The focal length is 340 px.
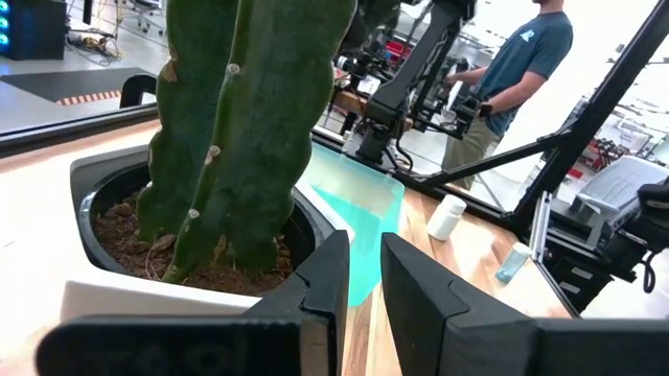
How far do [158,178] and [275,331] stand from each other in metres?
0.14

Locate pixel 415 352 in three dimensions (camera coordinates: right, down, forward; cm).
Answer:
(1.7, 3.5, 7.3)

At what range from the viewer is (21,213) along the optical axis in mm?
312

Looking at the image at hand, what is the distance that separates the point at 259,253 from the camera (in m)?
0.17

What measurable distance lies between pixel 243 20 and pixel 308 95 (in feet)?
0.13

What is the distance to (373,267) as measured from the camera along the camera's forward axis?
1.450ft

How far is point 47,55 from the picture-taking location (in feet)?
9.16

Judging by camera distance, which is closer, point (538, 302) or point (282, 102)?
point (282, 102)

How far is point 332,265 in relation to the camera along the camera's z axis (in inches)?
3.13

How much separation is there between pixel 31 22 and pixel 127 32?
1.53 metres

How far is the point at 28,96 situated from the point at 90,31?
155.6cm

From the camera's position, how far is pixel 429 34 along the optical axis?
0.70m

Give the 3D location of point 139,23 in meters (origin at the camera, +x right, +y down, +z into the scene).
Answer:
(-2.530, -2.145, 4.287)

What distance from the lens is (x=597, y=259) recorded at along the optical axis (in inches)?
28.96

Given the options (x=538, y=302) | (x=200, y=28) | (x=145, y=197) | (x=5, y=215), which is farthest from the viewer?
(x=538, y=302)

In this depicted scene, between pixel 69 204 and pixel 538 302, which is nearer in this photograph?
pixel 69 204

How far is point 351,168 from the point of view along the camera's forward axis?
59.8 cm
